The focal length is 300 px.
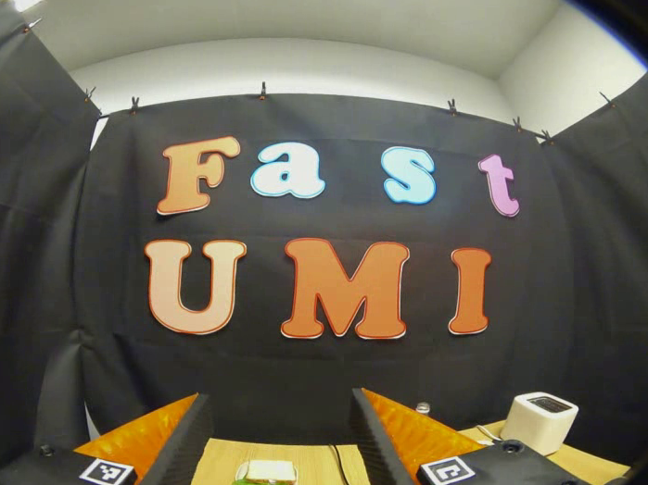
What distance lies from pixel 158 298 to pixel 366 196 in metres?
0.724

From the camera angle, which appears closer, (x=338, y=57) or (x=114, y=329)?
(x=114, y=329)

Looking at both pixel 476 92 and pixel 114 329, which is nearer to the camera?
pixel 114 329

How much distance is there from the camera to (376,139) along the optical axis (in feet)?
3.130

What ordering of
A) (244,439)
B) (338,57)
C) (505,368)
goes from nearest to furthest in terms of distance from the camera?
1. (244,439)
2. (505,368)
3. (338,57)

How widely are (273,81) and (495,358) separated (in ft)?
4.720

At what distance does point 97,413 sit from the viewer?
0.645 m

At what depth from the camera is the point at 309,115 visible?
96.5cm

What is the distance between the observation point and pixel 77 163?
0.770 meters

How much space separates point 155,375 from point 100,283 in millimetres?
397

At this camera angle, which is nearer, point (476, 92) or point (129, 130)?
point (129, 130)

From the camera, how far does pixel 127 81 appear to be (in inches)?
39.68

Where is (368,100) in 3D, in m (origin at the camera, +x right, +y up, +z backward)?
(0.187, 0.612, -1.001)

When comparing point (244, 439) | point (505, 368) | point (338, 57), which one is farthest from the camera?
point (338, 57)

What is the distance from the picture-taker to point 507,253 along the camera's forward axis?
0.882 metres

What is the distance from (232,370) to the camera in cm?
73.7

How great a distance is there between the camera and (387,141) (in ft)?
3.131

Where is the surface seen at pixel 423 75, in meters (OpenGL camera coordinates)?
(0.508, 0.912, -1.153)

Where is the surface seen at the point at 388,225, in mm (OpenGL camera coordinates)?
(193, 59, -865)

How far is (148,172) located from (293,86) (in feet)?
2.234

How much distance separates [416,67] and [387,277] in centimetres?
119.1

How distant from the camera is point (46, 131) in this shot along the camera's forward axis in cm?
57.1

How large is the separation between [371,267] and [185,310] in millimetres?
553
